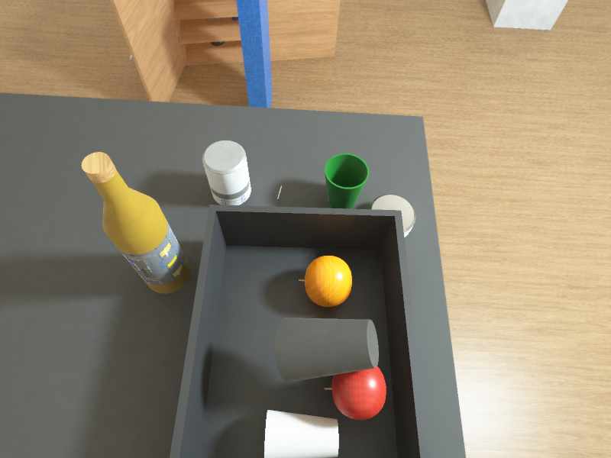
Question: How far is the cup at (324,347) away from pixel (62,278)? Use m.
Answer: Looks like 0.487 m.

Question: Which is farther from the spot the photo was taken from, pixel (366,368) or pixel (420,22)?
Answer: Pixel (420,22), by depth.

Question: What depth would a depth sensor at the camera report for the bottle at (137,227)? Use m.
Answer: Close to 0.523 m.

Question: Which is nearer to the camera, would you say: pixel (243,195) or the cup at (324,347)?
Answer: Pretty sure it's the cup at (324,347).

